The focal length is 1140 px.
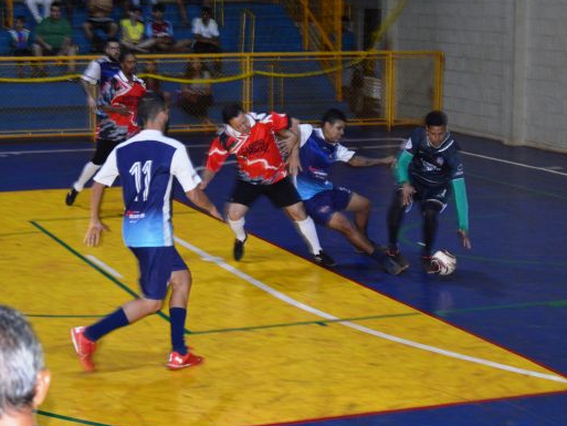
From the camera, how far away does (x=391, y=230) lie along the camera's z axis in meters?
11.2

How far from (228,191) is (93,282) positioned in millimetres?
5197

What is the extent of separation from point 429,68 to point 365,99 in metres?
1.75

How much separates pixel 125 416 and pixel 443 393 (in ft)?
6.97

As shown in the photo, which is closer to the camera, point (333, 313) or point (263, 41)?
point (333, 313)

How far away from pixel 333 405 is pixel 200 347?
1563 millimetres

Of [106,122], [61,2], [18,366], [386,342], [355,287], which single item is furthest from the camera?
[61,2]

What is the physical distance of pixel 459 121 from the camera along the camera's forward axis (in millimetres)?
22348

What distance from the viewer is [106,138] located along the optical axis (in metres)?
13.7

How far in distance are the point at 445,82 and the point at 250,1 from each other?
24.5 ft

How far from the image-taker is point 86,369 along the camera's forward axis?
316 inches

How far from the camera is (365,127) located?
23.0 meters

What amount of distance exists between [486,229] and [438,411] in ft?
19.5

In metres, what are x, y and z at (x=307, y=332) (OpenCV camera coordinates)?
(0.19, 0.95, 9.01)

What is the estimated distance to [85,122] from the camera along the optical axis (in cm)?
2191

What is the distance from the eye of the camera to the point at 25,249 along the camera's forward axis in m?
11.8

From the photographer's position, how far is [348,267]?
37.1 ft

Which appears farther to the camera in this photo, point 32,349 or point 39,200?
point 39,200

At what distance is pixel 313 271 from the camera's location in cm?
1105

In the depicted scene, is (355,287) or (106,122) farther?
(106,122)

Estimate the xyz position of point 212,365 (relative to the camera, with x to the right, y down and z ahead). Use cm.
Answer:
(-51, 110, 817)

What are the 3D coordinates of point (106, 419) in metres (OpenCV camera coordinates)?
(-1.11, 1.30, 7.12)

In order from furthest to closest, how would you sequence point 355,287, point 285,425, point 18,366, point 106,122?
point 106,122 → point 355,287 → point 285,425 → point 18,366
